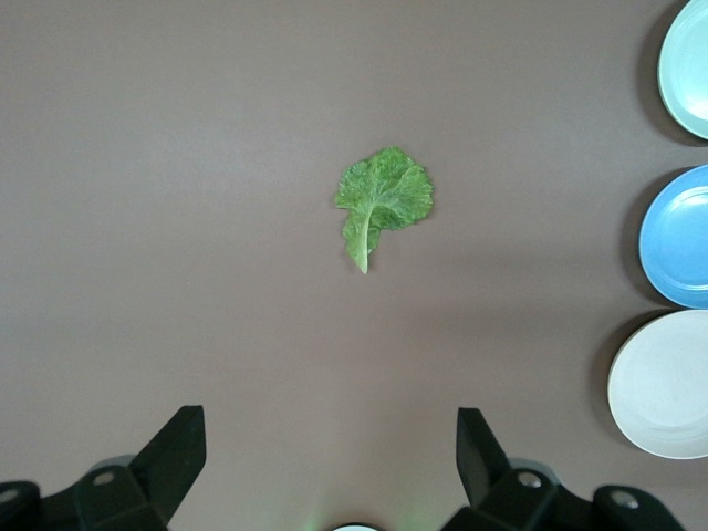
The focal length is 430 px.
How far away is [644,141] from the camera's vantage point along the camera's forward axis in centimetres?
57.3

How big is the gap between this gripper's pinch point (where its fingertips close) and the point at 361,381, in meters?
0.497

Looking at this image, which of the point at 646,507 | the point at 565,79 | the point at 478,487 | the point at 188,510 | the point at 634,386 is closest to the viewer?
the point at 646,507

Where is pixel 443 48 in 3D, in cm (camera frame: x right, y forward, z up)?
(11.3, 56.3, 29.4)

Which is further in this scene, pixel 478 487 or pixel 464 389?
pixel 464 389

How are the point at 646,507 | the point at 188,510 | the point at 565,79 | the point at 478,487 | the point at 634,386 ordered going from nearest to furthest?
the point at 646,507 → the point at 478,487 → the point at 565,79 → the point at 634,386 → the point at 188,510

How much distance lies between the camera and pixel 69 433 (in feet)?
2.243

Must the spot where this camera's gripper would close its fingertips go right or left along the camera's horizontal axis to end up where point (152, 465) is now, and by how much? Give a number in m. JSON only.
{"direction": "left", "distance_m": 0.046}

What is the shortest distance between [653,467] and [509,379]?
267 mm

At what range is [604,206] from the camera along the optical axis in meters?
0.590

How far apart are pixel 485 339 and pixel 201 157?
48.3 cm

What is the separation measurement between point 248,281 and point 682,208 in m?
0.610

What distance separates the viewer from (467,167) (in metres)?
0.589

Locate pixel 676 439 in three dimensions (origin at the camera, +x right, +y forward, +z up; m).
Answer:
(0.469, 0.625, -0.249)

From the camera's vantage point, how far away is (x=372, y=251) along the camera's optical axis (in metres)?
0.615

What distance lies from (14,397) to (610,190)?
37.40 inches

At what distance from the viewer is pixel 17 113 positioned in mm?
600

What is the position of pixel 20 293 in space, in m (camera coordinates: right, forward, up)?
(-0.512, 0.646, -0.036)

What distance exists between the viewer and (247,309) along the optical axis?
637mm

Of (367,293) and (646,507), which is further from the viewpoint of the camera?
(367,293)

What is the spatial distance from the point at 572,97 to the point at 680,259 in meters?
0.269

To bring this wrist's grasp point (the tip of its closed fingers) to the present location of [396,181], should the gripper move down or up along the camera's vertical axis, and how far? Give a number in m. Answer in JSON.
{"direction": "up", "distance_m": 0.183}

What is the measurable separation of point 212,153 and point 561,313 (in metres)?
0.548

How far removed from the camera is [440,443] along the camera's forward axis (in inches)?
26.03

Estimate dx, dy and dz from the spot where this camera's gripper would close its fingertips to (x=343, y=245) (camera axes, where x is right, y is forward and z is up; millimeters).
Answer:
(-10, 450, 98)

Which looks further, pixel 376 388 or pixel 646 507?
pixel 376 388

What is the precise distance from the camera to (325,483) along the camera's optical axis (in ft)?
2.236
